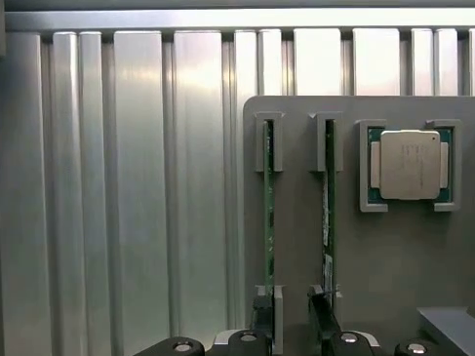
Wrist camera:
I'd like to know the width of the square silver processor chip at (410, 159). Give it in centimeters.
3.8 cm
